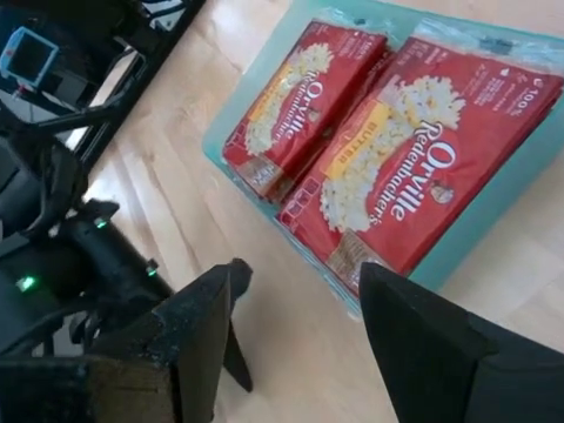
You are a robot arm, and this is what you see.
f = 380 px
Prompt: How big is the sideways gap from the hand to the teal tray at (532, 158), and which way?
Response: It's 14.8 cm right.

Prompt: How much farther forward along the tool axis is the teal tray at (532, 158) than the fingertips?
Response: The teal tray at (532, 158): 11.9 cm.

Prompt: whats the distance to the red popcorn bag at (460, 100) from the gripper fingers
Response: 17.9 cm.

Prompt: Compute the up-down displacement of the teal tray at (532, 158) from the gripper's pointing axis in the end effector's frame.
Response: 1.0 cm up.

